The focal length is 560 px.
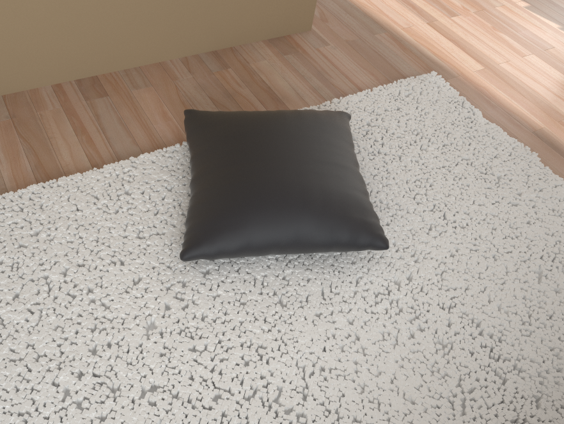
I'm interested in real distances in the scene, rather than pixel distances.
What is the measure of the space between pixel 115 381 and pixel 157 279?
29 cm

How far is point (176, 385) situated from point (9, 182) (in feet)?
2.81

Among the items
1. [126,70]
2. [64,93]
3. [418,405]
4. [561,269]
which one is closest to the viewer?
[418,405]

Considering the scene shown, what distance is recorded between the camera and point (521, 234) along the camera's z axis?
1.84 meters

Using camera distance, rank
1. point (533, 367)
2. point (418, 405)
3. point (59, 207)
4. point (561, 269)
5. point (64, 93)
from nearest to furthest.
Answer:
point (418, 405) < point (533, 367) < point (59, 207) < point (561, 269) < point (64, 93)

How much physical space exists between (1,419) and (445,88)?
1946mm

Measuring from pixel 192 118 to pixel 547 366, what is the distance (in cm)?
126

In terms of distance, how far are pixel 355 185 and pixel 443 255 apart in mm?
353

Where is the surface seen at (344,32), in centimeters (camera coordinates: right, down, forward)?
(30, -85, 259)

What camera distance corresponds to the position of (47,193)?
1.68m

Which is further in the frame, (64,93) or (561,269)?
(64,93)

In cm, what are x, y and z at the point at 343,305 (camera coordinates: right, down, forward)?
(17, 25, 157)

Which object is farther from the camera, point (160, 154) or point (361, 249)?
point (160, 154)

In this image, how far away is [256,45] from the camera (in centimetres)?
242

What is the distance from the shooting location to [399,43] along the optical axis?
2592mm

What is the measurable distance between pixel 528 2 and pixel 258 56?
1.73 m

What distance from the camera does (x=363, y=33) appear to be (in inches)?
103

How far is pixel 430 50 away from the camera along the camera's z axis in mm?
2585

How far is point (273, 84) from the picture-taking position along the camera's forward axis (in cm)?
224

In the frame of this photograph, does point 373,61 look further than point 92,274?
Yes

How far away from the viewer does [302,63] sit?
2.37 meters

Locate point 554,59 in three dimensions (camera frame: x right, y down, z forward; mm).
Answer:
(1326, -738, 2685)

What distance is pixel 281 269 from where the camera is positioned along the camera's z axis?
162 centimetres
